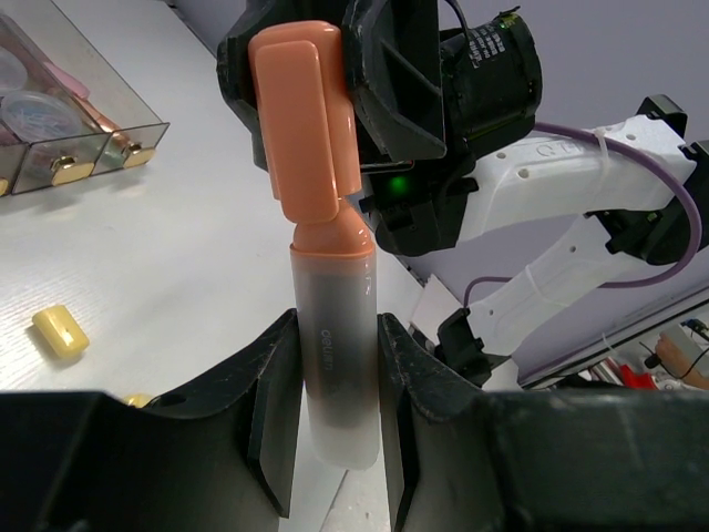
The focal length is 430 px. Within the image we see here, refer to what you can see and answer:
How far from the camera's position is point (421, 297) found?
2.595ft

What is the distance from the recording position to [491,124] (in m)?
0.258

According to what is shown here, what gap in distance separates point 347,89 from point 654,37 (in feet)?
2.339

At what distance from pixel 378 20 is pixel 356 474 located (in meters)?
0.450

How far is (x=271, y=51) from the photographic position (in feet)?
0.306

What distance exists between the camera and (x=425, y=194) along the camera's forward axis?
0.287 m

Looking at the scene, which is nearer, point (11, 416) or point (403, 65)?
point (11, 416)

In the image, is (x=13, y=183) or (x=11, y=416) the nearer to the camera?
(x=11, y=416)

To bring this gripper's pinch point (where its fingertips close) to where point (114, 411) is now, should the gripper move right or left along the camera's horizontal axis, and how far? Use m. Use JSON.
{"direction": "left", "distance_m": 0.016}

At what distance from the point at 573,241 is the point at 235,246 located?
382 millimetres

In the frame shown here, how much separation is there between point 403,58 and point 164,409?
131 mm

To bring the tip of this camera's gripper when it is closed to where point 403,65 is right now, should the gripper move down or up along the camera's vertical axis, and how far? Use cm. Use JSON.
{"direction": "up", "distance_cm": 8.6}

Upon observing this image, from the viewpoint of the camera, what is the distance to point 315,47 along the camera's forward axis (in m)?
0.093

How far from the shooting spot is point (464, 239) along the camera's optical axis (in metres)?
0.329

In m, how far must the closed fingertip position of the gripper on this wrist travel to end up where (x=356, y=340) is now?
0.026

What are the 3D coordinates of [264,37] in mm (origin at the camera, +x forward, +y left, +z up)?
(94, 20, 51)

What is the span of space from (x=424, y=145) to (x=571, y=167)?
21.7cm

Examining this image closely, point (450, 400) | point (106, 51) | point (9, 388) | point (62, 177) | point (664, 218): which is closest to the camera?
point (450, 400)

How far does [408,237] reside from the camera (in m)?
0.301

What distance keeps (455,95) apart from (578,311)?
0.692 meters

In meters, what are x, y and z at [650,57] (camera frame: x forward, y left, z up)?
(0.612, -0.419, 0.307)

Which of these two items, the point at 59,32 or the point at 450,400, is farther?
the point at 59,32

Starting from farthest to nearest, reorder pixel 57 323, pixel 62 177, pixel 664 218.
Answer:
pixel 62 177 > pixel 664 218 > pixel 57 323

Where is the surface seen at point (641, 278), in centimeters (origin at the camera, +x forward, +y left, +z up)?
(42.0, -27.8, -0.6)

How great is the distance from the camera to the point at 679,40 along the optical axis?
1.953 ft

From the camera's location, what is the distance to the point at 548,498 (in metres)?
0.029

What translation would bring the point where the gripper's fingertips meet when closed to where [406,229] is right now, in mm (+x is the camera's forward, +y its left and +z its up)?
(147, -39, 45)
